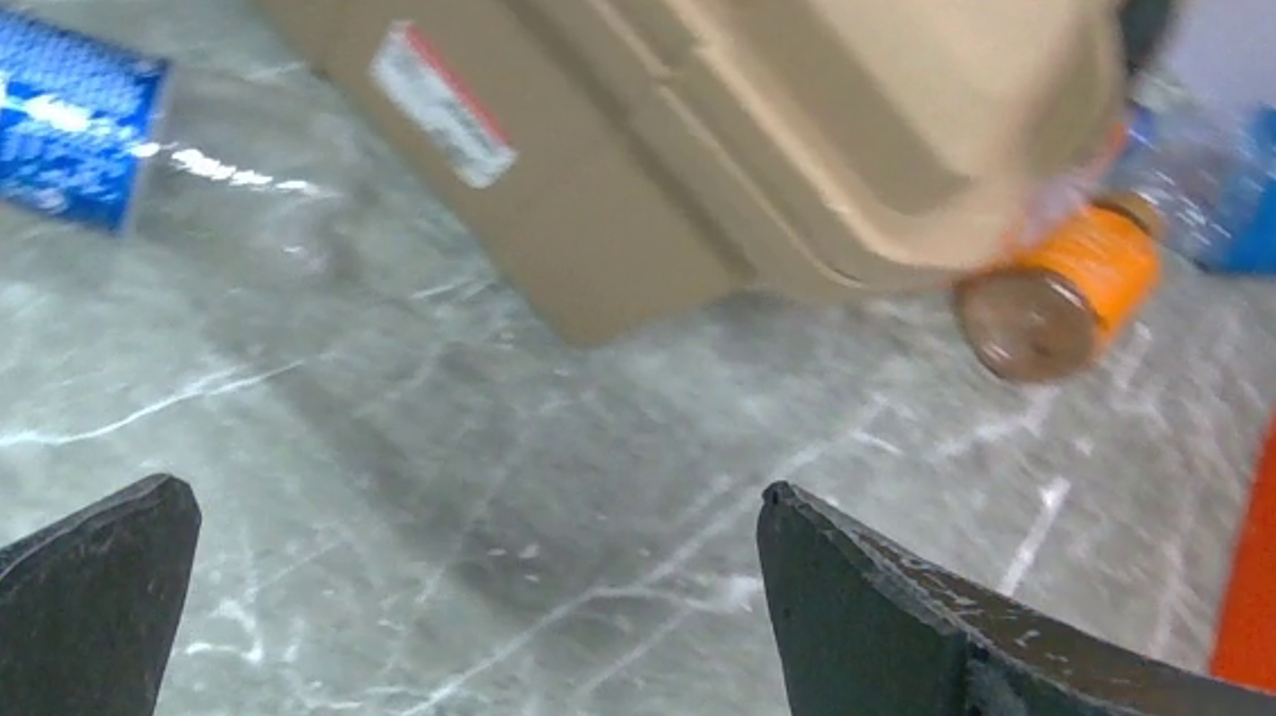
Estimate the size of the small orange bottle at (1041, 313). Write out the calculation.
True span ≈ 10.1 cm
Opposite edges: (978, 353), (1158, 240)
Span in pixels = √((1158 - 978)² + (353 - 240)²) = 213 px
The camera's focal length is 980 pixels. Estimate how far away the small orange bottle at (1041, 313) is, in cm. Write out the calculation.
Distance from the camera = focal length × true span / span in pixels = 980 × 10.1 / 213 = 46.5 cm
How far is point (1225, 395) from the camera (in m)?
0.541
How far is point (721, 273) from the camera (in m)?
0.277
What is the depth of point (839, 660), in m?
0.114
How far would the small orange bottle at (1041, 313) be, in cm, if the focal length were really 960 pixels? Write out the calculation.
Distance from the camera = focal length × true span / span in pixels = 960 × 10.1 / 213 = 45.5 cm
